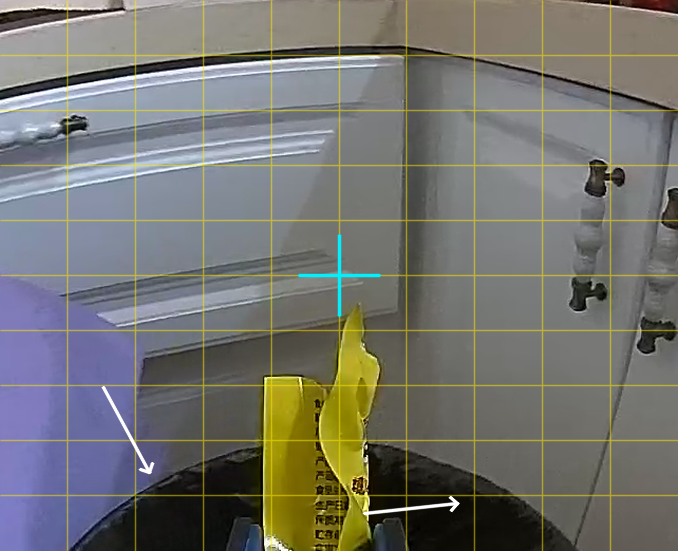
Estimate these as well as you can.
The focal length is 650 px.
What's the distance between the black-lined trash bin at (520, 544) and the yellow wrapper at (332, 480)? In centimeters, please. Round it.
23
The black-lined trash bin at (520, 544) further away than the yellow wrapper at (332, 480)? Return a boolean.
true
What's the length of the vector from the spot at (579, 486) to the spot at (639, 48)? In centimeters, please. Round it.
38
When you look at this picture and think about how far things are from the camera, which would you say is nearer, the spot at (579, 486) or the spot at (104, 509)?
spot at (104, 509)
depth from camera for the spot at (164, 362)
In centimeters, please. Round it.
78
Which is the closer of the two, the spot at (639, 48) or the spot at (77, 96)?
spot at (639, 48)
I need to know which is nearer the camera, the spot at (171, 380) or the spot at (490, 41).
spot at (490, 41)
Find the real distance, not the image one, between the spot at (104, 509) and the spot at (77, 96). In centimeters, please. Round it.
41
